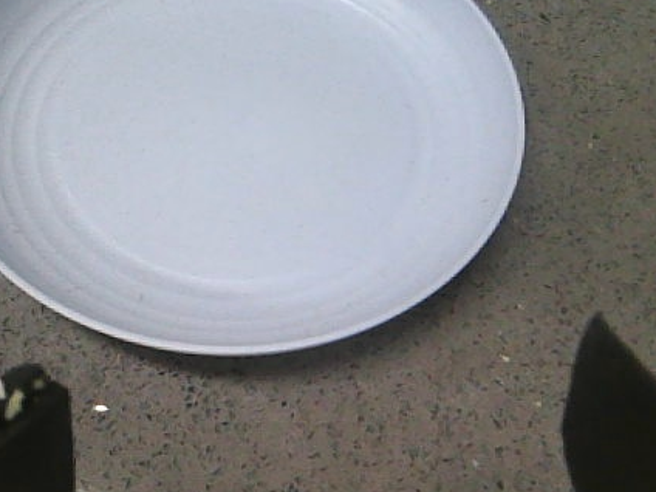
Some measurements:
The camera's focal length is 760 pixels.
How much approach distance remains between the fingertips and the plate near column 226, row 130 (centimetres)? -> For the fingertips to be even with the plate near column 226, row 130, the arm must advance 21.2 centimetres.
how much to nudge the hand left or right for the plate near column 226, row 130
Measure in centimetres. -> Lining my fingers up with the plate near column 226, row 130 takes a sideways move of 3.5 centimetres left.
